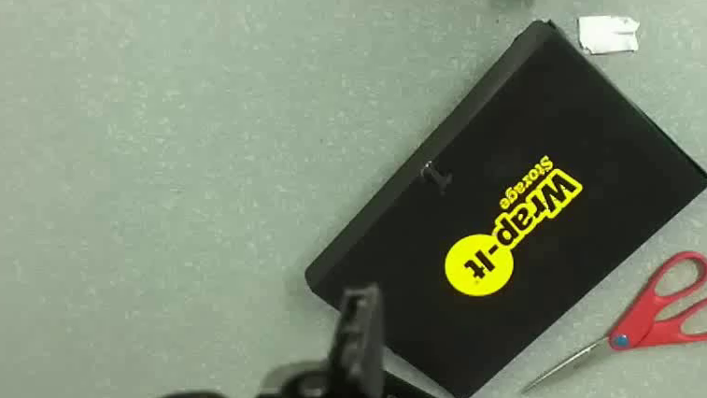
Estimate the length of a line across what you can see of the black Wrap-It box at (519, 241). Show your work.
Physical span: about 16.9 cm
Edges: (420, 146), (579, 298)
Apparent span = sqrt((579 - 420)^2 + (298 - 146)^2) = 220 px
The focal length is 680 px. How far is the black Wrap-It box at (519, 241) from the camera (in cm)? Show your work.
Distance = focal length * physical span / apparent span = 680 * 16.9 / 220 = 52.2 cm
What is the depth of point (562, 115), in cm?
47.0
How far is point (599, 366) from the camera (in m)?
0.55
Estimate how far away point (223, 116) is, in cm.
56.6
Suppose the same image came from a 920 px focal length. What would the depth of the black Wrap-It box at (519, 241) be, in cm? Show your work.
Distance = focal length * physical span / apparent span = 920 * 16.9 / 220 = 70.7 cm
